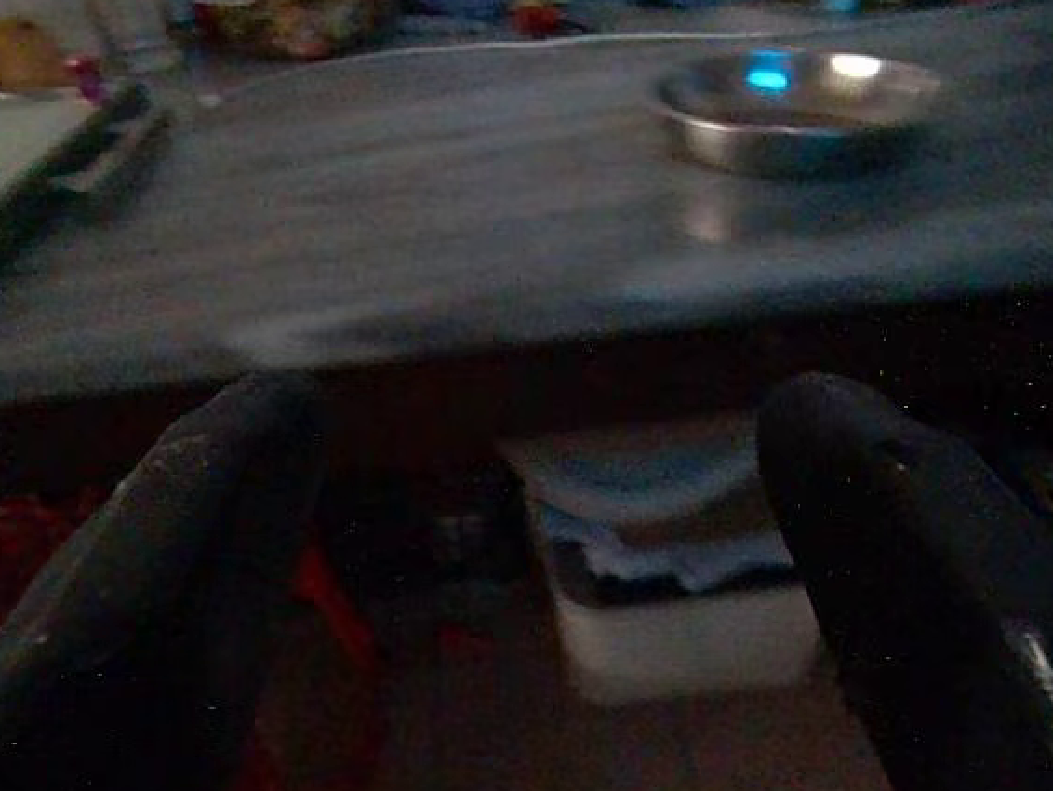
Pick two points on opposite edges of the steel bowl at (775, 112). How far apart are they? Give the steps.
Physical size ≈ 12.7 cm
Opposite edges: (659, 112), (931, 112)
Apparent size = 931 − 659 = 272 px
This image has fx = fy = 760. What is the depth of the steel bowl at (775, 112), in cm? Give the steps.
Depth = focal length × physical size ÷ apparent size = 760 × 12.7 ÷ 272 = 35.5 cm
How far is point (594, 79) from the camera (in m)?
0.505
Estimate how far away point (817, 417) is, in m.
0.089
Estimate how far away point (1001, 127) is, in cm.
36.9
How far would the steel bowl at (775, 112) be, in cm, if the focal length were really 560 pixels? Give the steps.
Depth = focal length × physical size ÷ apparent size = 560 × 12.7 ÷ 272 = 26.1 cm
